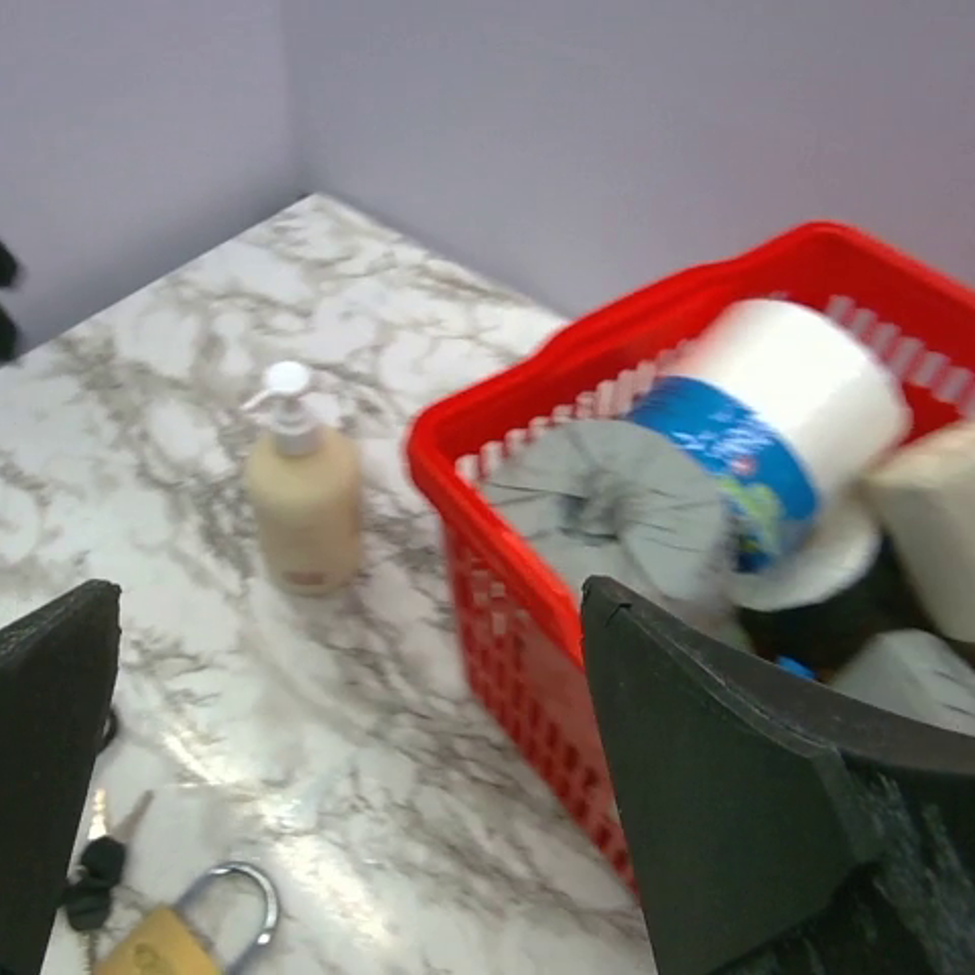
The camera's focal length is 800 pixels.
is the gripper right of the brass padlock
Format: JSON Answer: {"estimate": true}
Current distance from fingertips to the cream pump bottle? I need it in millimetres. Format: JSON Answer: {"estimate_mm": 363}
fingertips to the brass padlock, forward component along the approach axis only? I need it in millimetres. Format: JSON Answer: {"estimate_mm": 9}
